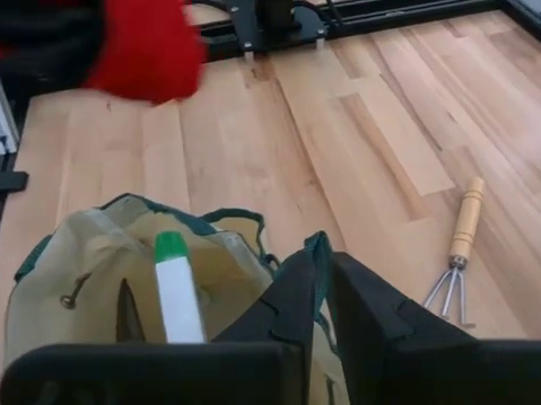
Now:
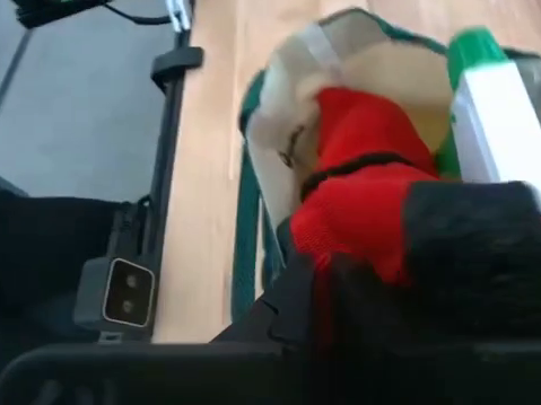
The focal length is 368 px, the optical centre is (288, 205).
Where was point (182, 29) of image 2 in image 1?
[7, 152]
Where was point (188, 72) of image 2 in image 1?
[9, 195]
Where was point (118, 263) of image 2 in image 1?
out of view
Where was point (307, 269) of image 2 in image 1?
on the gripper
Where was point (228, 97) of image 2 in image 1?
[51, 220]
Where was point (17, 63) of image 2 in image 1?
out of view
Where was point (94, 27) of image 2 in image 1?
out of view
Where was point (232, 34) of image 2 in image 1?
[60, 159]
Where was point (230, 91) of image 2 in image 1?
[54, 215]
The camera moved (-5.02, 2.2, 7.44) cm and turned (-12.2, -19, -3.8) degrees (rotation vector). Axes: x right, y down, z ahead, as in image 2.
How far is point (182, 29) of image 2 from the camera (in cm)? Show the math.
Same point in image 1: (7, 152)
Lens distortion: small
Without the rotation = (7, 152) rotated by (12.2, 19, 3.8) degrees = (163, 71)
Shift in y = 71 - 29 = 42 px
Pixels from centre = 71 - 205 = -134 px
Depth = (focal length * move down - pixels from centre * move ahead) / shift = (368 * 2.2 - (-134) * 7.44) / 42 = (809.6 - (-996.96)) / 42 = 1806.56 / 42 = 43.0 cm
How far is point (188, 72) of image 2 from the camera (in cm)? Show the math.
Same point in image 1: (9, 195)
Lens distortion: small
Without the rotation = (9, 195) rotated by (12.2, 19, 3.8) degrees = (166, 110)
Shift in y = 110 - 72 = 38 px
Pixels from centre = 110 - 205 = -95 px
Depth = (focal length * move down - pixels from centre * move ahead) / shift = (368 * 2.2 - (-95) * 7.44) / 38 = (809.6 - (-706.8)) / 38 = 1516.4 / 38 = 39.9 cm
